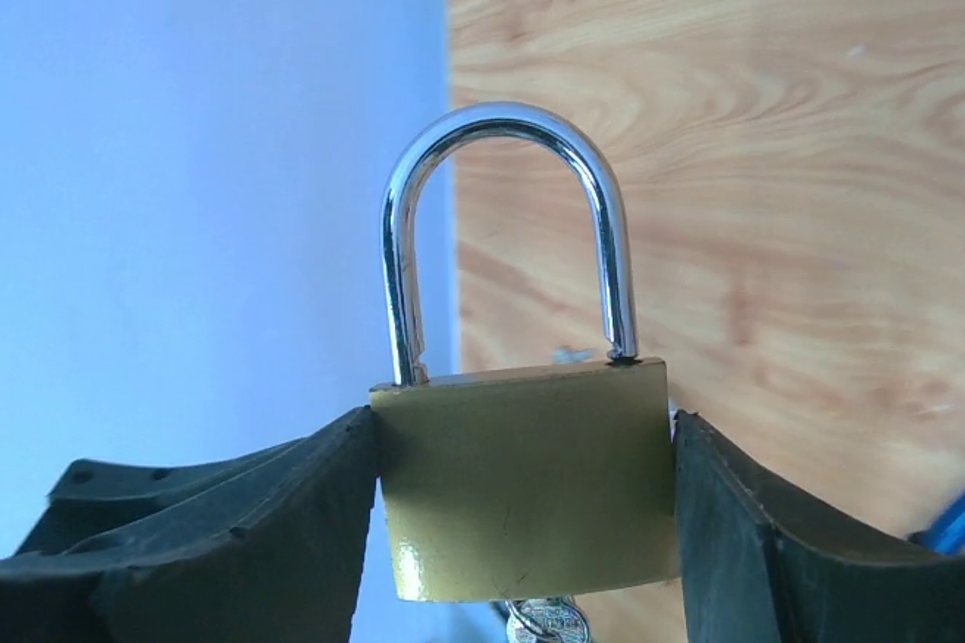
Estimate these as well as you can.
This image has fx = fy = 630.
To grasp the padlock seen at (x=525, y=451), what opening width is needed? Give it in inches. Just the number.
2.1
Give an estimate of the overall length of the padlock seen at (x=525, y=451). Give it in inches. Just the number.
4.2
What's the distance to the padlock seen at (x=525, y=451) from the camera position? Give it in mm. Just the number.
134
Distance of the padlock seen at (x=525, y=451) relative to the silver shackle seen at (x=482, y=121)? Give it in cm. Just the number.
7.1
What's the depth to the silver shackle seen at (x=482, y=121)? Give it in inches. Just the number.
5.3
